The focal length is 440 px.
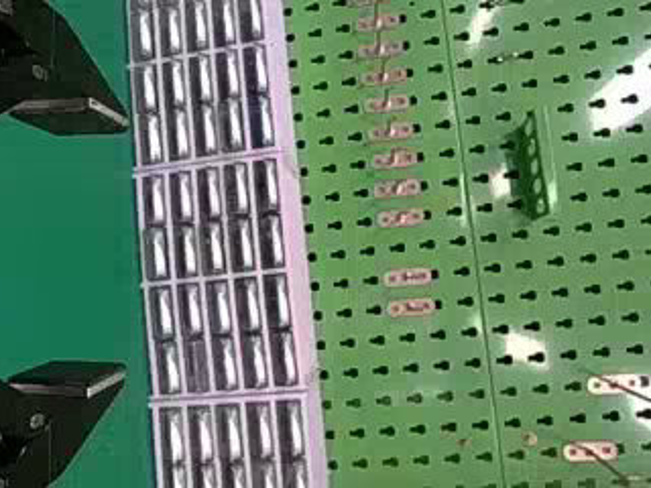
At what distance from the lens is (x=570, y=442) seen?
0.680m

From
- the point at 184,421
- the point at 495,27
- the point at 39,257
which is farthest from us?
the point at 495,27

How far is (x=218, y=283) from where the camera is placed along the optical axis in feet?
2.006

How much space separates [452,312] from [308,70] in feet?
1.594

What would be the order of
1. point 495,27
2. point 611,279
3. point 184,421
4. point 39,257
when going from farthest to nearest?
point 495,27
point 611,279
point 184,421
point 39,257

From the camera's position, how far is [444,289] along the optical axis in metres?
0.722

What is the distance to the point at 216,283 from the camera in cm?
61.2

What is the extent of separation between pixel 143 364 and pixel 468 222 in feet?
1.786

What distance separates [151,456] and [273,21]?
0.672 m

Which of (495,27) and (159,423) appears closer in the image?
(159,423)

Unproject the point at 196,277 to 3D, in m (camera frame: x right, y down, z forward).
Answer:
(-0.182, 0.047, 0.616)

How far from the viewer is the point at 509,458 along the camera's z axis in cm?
68.9

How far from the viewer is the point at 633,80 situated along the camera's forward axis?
2.333 ft

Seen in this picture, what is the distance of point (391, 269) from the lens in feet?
2.410

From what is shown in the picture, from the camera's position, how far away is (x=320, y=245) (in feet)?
2.469

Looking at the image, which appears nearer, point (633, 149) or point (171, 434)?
point (171, 434)

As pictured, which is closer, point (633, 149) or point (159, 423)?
point (159, 423)

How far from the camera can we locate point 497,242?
0.717 meters

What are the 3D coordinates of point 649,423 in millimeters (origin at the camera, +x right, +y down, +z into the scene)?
(496, 276, 668)

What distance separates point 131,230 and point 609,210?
28.89 inches

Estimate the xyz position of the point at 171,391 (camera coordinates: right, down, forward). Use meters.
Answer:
(-0.216, 0.207, 0.609)

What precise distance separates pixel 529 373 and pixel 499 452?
0.135 metres

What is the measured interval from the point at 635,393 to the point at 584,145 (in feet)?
1.300
